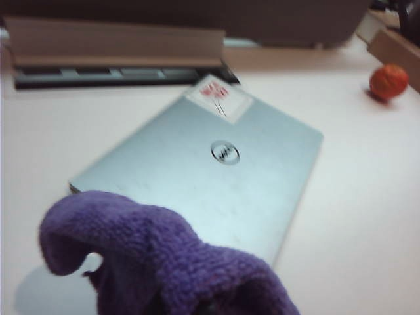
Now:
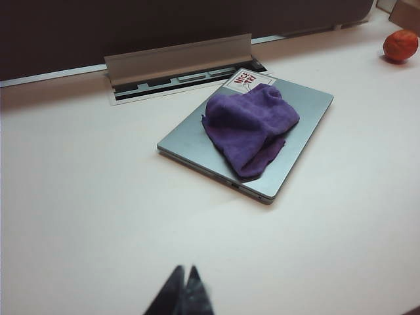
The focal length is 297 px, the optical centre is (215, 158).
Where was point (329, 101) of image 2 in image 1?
[319, 140]
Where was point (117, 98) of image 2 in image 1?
[19, 85]
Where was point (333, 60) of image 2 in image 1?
[316, 85]
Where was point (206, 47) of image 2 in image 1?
[166, 37]
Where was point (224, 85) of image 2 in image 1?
[186, 95]
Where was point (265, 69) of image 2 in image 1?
[237, 81]
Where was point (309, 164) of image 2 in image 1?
[297, 233]
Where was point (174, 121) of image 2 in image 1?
[107, 138]
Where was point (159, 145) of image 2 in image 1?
[72, 184]
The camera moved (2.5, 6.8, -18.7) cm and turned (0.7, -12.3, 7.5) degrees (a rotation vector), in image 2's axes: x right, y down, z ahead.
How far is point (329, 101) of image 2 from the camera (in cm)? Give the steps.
Match in image 1: (319, 140)
Lens distortion: small
With the camera's turn undone = (319, 140) rotated by (-0.7, 12.3, -7.5) degrees = (394, 123)
Shift in x = 394 − 329 = 65 px
Pixels from centre = 394 − 215 = 179 px
Depth = (focal length × move right − pixels from centre × move ahead) ÷ shift = (297 × 2.5 − 179 × (-18.7)) ÷ 65 = (742.5 − (-3347.3)) ÷ 65 = 4089.8 ÷ 65 = 62.9 cm
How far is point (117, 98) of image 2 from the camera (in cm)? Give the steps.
Match in image 1: (19, 85)
Lens distortion: small
With the camera's turn undone = (19, 85) rotated by (-0.7, 12.3, -7.5) degrees = (94, 116)
Shift in x = 94 − 117 = -23 px
Pixels from centre = 94 − 215 = -121 px
Depth = (focal length × move right − pixels from centre × move ahead) ÷ shift = (297 × 2.5 − (-121) × (-18.7)) ÷ (-23) = (742.5 − 2262.7) ÷ (-23) = -1520.2 ÷ (-23) = 66.1 cm
